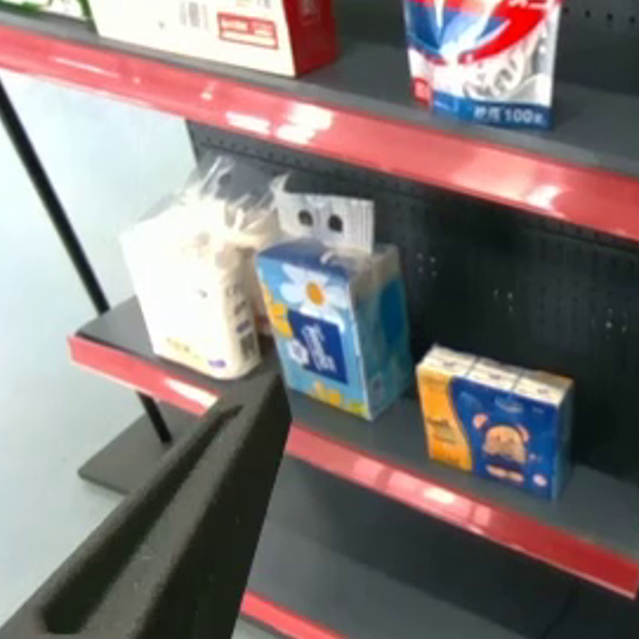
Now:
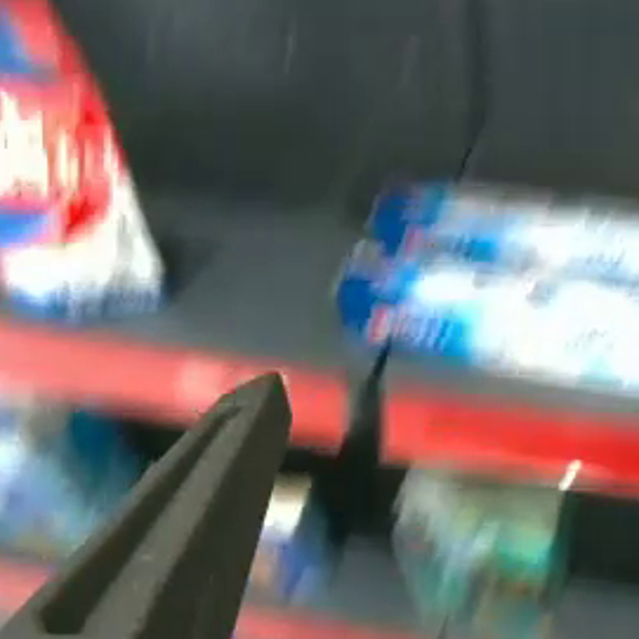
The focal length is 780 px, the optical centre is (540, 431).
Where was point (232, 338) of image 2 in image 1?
[596, 151]
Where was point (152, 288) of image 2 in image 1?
[544, 106]
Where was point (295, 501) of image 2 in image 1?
[561, 386]
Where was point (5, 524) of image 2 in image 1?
[295, 388]
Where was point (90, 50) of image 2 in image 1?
out of view
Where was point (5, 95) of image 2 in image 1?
out of view
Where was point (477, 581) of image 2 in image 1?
out of view
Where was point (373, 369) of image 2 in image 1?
out of view
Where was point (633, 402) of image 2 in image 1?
out of view
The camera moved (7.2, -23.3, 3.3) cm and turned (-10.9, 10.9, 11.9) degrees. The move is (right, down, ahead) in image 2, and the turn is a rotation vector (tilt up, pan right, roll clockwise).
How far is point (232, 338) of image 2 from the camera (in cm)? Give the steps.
In image 1: (596, 151)
Lens distortion: small
With the camera's turn undone = (596, 151) rotated by (10.9, -10.9, -11.9) degrees = (364, -25)
Shift in y = -25 - 338 = -363 px
Pixels from centre = -25 - 431 = -456 px
Depth = (focal length * move down - pixels from centre * move ahead) / shift = (780 * (-23.3) - (-456) * 3.3) / (-363) = (-18174 - (-1504.8)) / (-363) = -16669.2 / (-363) = 45.9 cm
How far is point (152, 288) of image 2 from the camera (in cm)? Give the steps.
In image 1: (544, 106)
Lens distortion: small
With the camera's turn undone = (544, 106) rotated by (10.9, -10.9, -11.9) degrees = (293, -73)
Shift in y = -73 - 288 = -361 px
Pixels from centre = -73 - 431 = -504 px
Depth = (focal length * move down - pixels from centre * move ahead) / shift = (780 * (-23.3) - (-504) * 3.3) / (-361) = (-18174 - (-1663.2)) / (-361) = -16510.8 / (-361) = 45.7 cm
